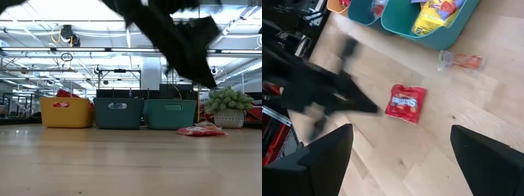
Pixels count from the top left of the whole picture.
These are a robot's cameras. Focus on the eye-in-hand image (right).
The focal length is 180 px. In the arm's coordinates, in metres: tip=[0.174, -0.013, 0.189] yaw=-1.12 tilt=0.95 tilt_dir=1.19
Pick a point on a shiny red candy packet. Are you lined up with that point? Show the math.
Shiny red candy packet: pixel (405, 103)
Going straight down, the gripper lands at: (489, 141)
Gap right in the image: about -0.136 m
Gap up in the image: about 0.078 m
Image right, in the arm's axes = (cos(yaw), sin(yaw)) = (cos(-1.12), sin(-1.12)) = (0.436, -0.900)
Image up, in the arm's axes = (-sin(yaw), cos(yaw)) = (0.900, 0.436)
Move = gap right * image right + gap up * image up = -0.136 * (0.436, -0.900) + 0.078 * (0.900, 0.436) = (0.011, 0.156) m
Target = tip + move = (0.174, -0.013) + (0.011, 0.156) = (0.185, 0.143) m
Length of the move = sqrt(0.011^2 + 0.156^2) = 0.156 m
Lined up (within 0.02 m)? 0.156 >= 0.02, so no
